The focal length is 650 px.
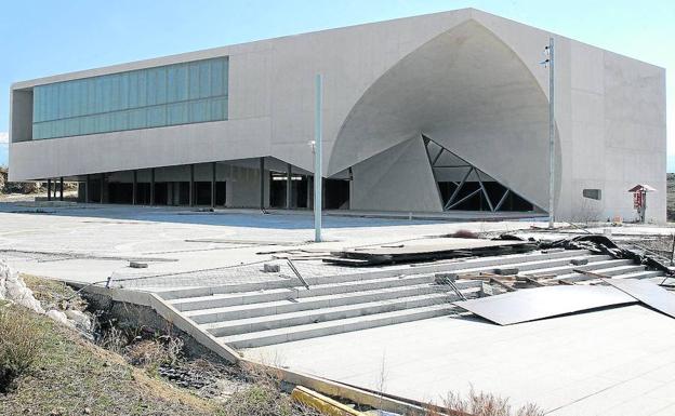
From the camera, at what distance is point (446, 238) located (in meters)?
18.6

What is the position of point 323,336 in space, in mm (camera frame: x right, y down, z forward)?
(-174, 1659, 8320)

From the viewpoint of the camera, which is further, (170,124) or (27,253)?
(170,124)

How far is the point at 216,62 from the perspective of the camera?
4119 centimetres

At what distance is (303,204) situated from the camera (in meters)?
47.0

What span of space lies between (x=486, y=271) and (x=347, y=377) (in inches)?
251

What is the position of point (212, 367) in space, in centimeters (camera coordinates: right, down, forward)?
(-135, 173, 697)

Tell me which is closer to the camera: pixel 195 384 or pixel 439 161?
pixel 195 384

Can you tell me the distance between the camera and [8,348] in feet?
16.1

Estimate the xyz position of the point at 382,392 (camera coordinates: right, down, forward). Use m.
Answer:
(0.40, 1.63, 5.70)

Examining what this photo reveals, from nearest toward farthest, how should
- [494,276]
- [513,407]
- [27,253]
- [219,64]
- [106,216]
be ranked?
[513,407]
[494,276]
[27,253]
[106,216]
[219,64]

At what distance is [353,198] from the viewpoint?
144ft

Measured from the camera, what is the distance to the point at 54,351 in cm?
571

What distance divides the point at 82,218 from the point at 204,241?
1568 centimetres

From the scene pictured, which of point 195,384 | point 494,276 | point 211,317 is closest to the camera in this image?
point 195,384

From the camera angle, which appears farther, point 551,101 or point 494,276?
point 551,101

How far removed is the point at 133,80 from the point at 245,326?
4052 cm

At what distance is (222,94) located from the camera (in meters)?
41.1

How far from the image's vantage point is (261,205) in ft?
139

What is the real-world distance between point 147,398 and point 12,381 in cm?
101

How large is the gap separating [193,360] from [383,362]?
2.14 metres

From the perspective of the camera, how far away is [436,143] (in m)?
40.6

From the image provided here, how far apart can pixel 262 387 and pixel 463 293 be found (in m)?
5.73
